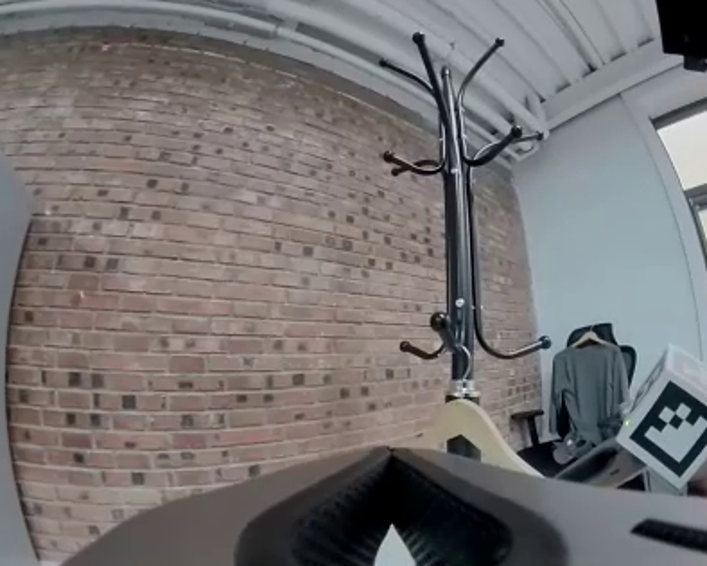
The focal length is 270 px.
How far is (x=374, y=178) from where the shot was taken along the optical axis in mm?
1287

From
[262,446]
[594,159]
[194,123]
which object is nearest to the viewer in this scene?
[262,446]

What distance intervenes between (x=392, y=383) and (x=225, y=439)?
655 millimetres

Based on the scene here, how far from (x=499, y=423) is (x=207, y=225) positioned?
1714mm

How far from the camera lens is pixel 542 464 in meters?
0.982

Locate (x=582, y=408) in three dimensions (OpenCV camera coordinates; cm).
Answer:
(129.6, 68.8, 110.8)

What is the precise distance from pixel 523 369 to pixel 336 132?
176.8 cm

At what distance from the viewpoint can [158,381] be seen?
27.87 inches

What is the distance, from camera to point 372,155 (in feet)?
4.347

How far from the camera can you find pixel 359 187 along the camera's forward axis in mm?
1232

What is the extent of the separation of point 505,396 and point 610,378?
61.2 centimetres

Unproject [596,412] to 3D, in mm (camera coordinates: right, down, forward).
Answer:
(1312, 671, 1012)

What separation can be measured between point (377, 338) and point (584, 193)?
178.8 centimetres

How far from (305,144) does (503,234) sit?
1.401m

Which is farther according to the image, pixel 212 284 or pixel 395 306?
pixel 395 306

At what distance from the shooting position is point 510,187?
199.1cm

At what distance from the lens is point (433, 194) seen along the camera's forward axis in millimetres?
1466

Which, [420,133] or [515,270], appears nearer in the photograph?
[420,133]

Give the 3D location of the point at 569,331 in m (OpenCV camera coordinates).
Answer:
(1.465, 0.293, 1.479)

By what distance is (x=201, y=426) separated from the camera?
28.49 inches

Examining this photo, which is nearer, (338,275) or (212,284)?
(212,284)

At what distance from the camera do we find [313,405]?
0.890 metres

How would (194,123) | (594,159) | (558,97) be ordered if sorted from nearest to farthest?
(194,123), (594,159), (558,97)
